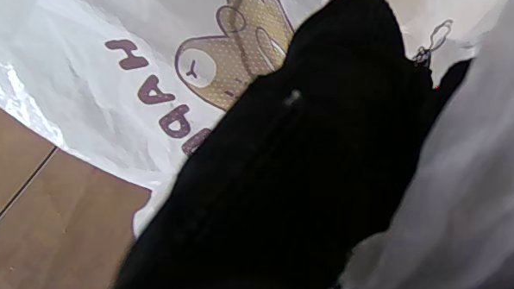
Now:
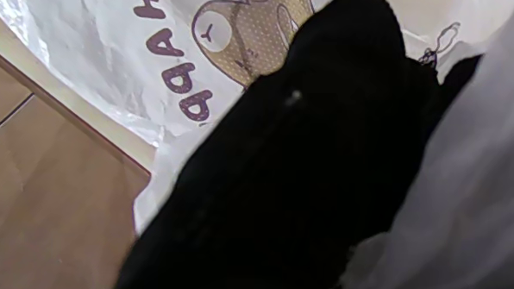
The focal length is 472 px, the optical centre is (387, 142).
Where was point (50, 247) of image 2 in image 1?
[97, 284]
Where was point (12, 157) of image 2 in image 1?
[51, 201]
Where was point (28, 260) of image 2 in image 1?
out of view
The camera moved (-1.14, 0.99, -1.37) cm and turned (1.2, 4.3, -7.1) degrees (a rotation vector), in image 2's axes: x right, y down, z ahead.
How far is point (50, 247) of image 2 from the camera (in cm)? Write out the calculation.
In image 1: (97, 284)
Lens distortion: small
Corrected for the turn = (97, 284) rotated by (-1.2, -4.3, 7.1) degrees = (27, 261)
Disparity in x = 27 − 50 = -23 px
Pixels from centre = 27 − 387 = -360 px
Depth = (focal length × move right − pixels from centre × move ahead) / disparity = (472 × (-1.14) − (-360) × (-1.37)) / (-23) = (-538.08 − 493.2) / (-23) = -1031.28 / (-23) = 44.8 cm
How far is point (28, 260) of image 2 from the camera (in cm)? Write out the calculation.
In image 1: out of view, so can't triangulate
Estimated depth ≈ 43.9 cm
